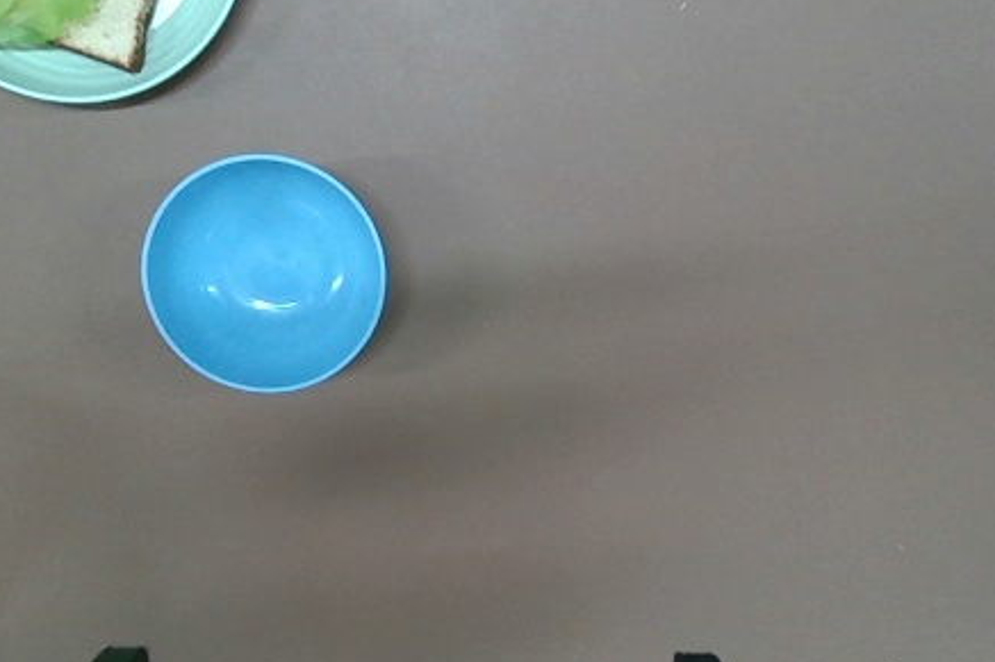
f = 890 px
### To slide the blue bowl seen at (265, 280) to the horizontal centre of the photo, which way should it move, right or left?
Right.

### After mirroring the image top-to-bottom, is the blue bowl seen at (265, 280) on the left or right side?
Left.

